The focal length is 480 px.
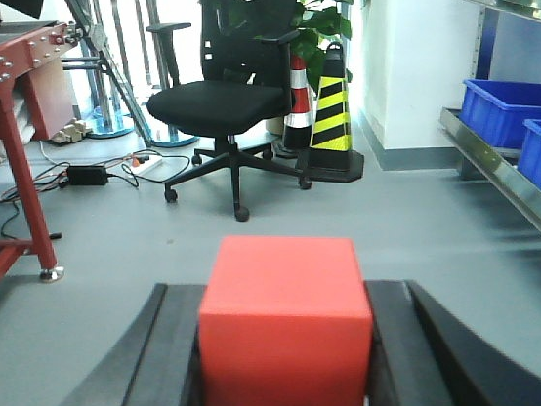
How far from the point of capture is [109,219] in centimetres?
204.3

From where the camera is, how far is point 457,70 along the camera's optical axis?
6.738 feet

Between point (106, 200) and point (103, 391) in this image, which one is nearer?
point (103, 391)

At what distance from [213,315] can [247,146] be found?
7.732 feet

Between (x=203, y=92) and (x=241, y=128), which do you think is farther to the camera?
(x=203, y=92)

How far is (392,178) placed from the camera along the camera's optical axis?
224.2 centimetres

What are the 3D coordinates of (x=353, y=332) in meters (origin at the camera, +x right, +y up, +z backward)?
(0.015, -0.022, -0.085)

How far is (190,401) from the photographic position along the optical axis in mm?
79

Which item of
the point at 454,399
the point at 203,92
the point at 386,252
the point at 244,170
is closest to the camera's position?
the point at 454,399

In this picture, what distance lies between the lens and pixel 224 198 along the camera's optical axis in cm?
214.0

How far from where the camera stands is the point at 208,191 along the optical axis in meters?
2.21

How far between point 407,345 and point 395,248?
1730mm

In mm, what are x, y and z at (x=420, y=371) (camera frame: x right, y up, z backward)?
(24, -27, -79)

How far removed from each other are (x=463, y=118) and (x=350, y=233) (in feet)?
2.15

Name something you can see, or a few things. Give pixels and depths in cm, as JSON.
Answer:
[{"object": "magnetic block", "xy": [285, 332], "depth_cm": 8.5}]

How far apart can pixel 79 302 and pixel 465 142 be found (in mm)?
1471

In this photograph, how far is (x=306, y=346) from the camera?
3.39 inches

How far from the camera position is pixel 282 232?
1.89m
